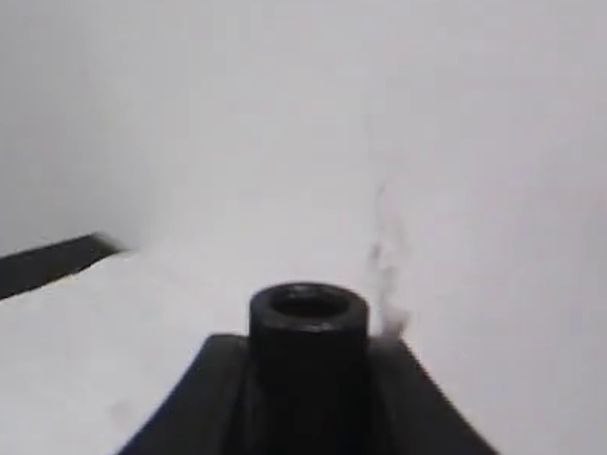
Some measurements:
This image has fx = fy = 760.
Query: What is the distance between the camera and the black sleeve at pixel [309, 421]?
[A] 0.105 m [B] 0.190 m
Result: [A]
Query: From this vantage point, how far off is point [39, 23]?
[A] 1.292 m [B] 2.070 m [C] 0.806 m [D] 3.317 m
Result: [C]
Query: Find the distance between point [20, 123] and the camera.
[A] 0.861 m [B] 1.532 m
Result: [A]
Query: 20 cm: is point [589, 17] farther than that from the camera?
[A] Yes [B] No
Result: [A]
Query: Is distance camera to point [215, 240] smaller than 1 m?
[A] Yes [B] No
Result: [A]
